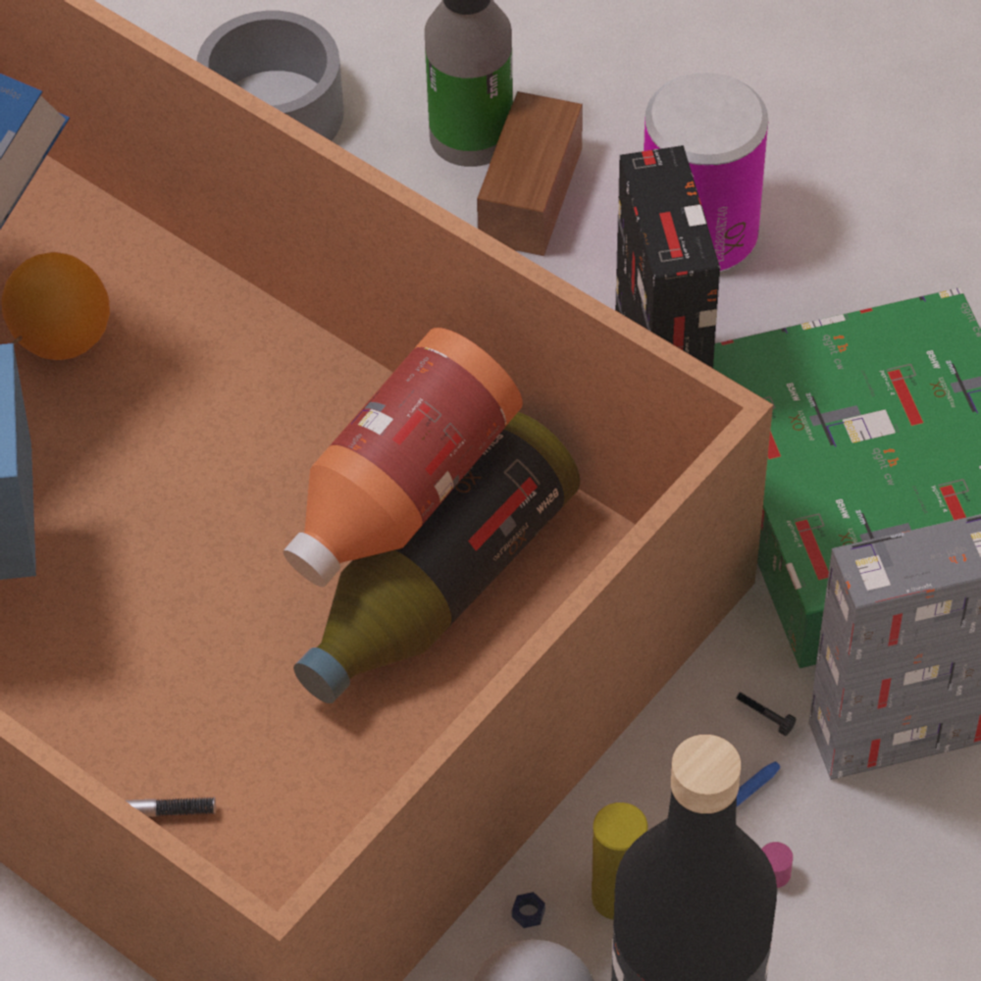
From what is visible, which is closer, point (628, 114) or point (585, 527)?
point (585, 527)

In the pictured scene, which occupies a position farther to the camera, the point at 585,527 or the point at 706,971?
the point at 585,527

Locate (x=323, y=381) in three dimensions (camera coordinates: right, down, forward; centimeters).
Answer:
(-10.1, -6.6, 179.9)

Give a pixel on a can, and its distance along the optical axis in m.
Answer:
[716, 152], 1.758 m

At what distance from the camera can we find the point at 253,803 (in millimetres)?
1629

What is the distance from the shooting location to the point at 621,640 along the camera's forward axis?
5.154 ft

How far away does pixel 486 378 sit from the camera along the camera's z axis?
1629mm

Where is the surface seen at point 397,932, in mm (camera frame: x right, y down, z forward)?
(-48, 227, 1523)

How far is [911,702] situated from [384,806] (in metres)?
0.318

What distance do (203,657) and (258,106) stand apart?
0.318 metres

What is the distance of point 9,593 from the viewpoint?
1712 mm

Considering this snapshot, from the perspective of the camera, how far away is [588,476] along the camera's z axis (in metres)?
1.731

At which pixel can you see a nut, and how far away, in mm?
(527, 901), 1590 mm

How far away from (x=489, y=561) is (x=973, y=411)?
0.968 feet

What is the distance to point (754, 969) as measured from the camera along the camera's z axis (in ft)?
4.595

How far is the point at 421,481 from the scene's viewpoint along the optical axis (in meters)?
1.612

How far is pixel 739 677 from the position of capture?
65.92 inches

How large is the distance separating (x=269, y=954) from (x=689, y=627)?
0.352 metres
